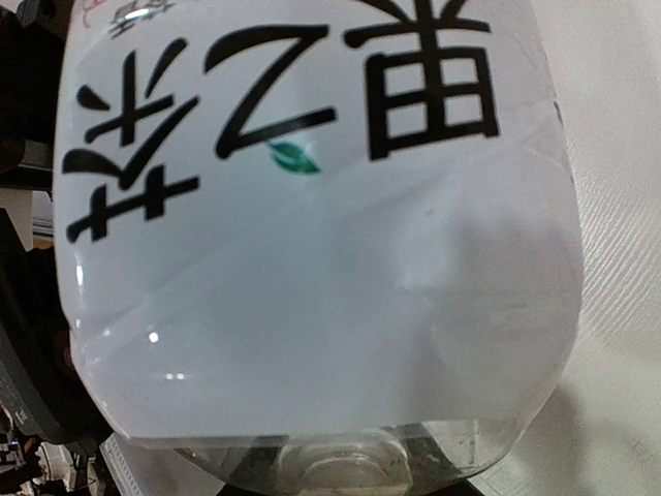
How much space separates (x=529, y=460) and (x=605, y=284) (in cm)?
13.1

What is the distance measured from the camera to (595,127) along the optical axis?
0.185 meters

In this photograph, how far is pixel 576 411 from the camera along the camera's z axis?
0.582 ft

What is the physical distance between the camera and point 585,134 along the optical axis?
0.190 metres

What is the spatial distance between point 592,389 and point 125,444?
700 mm

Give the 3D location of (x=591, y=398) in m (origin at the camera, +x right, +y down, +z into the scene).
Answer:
(0.176, 0.098, 0.173)

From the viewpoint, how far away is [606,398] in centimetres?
16.6

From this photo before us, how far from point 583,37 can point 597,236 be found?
153 millimetres

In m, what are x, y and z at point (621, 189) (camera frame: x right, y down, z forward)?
(0.196, -0.039, 0.174)

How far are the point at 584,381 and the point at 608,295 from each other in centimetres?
5.9

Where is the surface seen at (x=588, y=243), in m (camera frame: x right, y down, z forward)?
(0.172, -0.004, 0.187)

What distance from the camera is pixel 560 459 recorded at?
17.7cm

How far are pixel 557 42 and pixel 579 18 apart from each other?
3.4cm

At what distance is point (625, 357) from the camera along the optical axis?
0.535ft

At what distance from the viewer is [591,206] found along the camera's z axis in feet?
0.613

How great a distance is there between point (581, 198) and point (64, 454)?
117.6cm

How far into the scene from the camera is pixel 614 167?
0.177m

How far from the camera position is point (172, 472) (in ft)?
1.398
